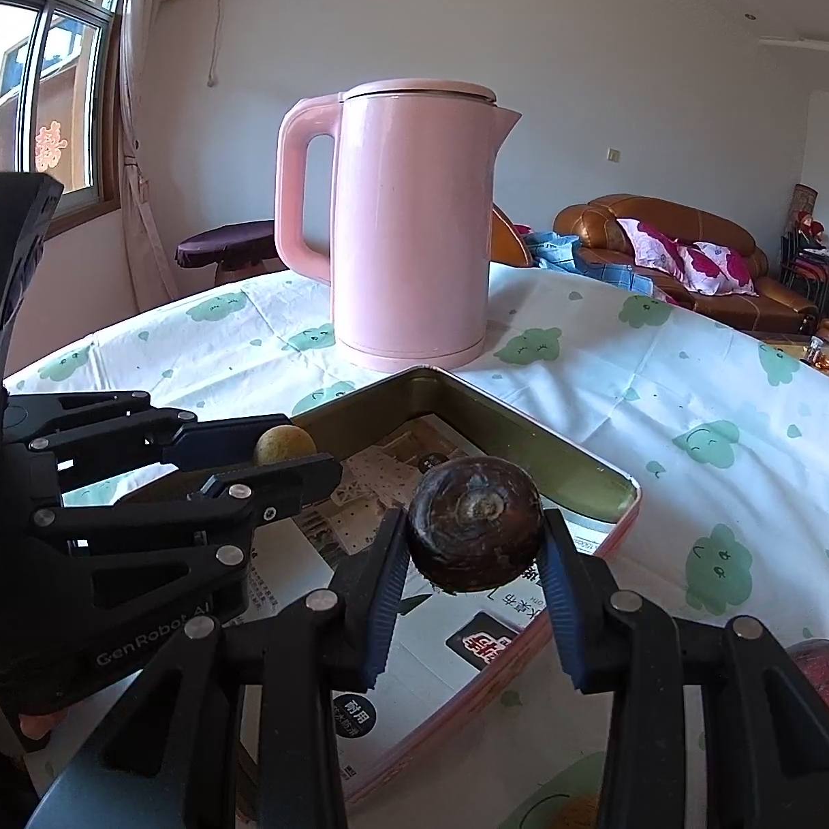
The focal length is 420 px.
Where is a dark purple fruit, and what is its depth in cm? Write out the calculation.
Position in the image: (473, 510)
Opposite edges: (410, 527), (541, 520)
Size in pixels = √((541 − 410)² + (527 − 520)²) = 131 px
Actual size ≈ 3.5 cm
Distance = focal length × actual size ÷ size in pixels = 420 × 3.5 ÷ 131 = 11.2 cm
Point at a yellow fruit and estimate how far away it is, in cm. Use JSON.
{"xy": [285, 443], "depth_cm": 14.3}
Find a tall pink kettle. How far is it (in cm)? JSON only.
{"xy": [417, 144], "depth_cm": 24.1}
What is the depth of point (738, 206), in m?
2.764
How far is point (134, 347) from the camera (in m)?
0.295
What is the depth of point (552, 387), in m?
0.323
